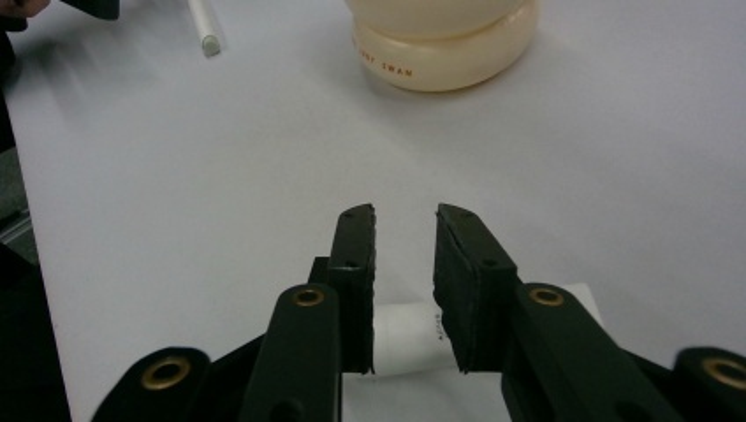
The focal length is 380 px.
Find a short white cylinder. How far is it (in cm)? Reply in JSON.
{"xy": [402, 340], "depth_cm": 13.3}
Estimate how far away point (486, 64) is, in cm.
19.2
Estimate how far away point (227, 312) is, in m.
0.165
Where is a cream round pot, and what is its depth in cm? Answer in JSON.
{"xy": [444, 43], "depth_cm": 18.2}
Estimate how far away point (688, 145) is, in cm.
16.6
